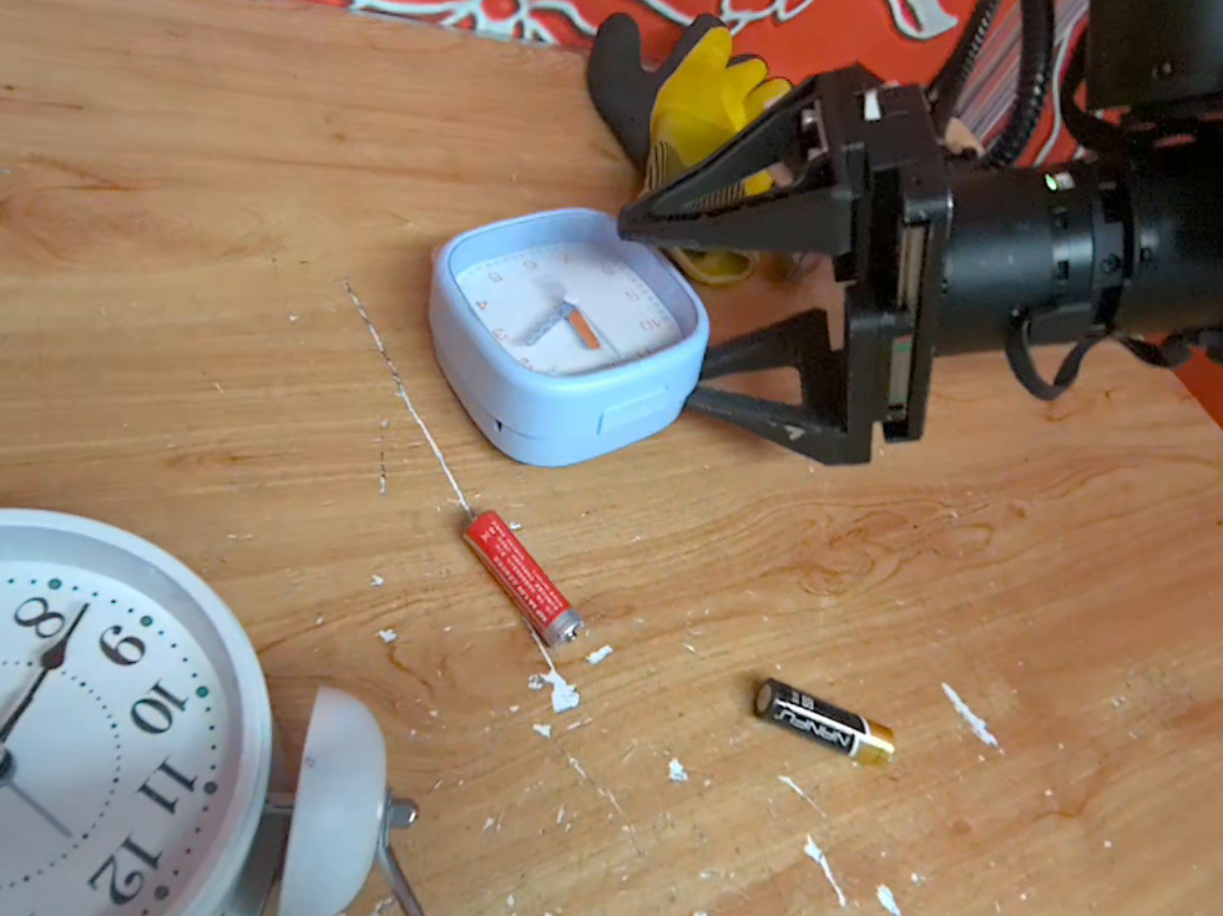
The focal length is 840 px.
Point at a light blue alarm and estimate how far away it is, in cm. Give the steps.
Pixel: (570, 319)
Edges: (440, 367), (700, 302)
Size in pixels = sqrt((700 - 440)^2 + (367 - 302)^2) = 268 px
Physical size ≈ 10.3 cm
Depth = focal length * physical size / size in pixels = 840 * 10.3 / 268 = 32.3 cm
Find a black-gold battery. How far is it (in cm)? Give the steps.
Pixel: (787, 704)
Edges: (757, 691), (893, 755)
Size in pixels = sqrt((893 - 757)^2 + (755 - 691)^2) = 150 px
Physical size ≈ 5.3 cm
Depth = focal length * physical size / size in pixels = 840 * 5.3 / 150 = 29.7 cm
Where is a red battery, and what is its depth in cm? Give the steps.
Pixel: (495, 543)
Edges: (475, 520), (570, 640)
Size in pixels = sqrt((570 - 475)^2 + (640 - 520)^2) = 153 px
Physical size ≈ 4.9 cm
Depth = focal length * physical size / size in pixels = 840 * 4.9 / 153 = 26.9 cm
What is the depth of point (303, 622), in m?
0.250
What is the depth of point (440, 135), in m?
0.415
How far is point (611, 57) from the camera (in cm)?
49.1
